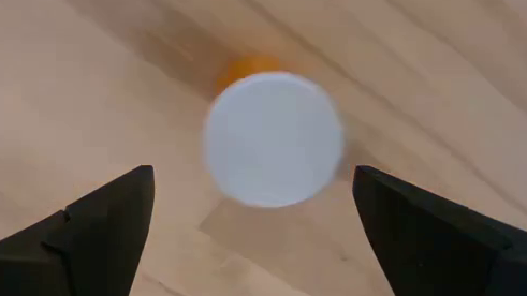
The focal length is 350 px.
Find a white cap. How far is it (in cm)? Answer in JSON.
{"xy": [274, 134], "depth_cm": 11.0}
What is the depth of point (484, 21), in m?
0.164
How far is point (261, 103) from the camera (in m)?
0.108
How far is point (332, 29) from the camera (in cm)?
16.5
